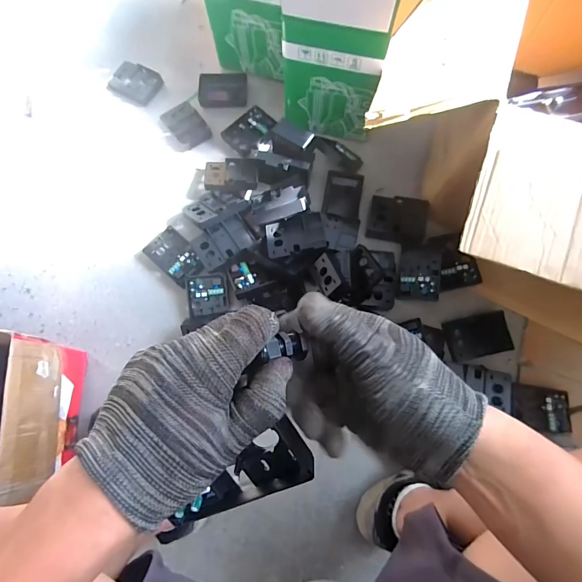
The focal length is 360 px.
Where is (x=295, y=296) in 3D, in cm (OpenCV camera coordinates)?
(1.0, 1.1, 76.3)

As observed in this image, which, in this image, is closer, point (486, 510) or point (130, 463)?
point (130, 463)

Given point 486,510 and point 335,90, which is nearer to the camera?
point 486,510

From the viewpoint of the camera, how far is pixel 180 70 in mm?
928

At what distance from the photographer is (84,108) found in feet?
2.923

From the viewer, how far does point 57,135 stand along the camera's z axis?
87.3 cm

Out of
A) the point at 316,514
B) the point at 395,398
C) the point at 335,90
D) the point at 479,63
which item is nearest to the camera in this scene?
the point at 395,398

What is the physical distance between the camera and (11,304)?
779mm

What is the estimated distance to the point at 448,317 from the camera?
768 mm

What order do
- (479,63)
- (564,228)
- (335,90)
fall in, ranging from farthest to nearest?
(335,90) → (479,63) → (564,228)

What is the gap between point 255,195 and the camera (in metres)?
0.821

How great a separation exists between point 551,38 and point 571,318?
2.174 ft

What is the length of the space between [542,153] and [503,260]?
6.41 inches

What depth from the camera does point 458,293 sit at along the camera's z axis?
760 millimetres

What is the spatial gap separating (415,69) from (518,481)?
66.0 cm

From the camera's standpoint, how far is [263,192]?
82.3 cm

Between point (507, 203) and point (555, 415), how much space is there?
45.9 centimetres

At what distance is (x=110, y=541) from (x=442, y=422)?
0.188 metres

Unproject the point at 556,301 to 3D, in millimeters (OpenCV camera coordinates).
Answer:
(606, 25, 811)

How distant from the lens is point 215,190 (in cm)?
81.7

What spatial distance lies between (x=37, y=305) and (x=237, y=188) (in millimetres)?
511

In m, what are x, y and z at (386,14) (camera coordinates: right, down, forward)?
(0.160, -0.461, 0.593)
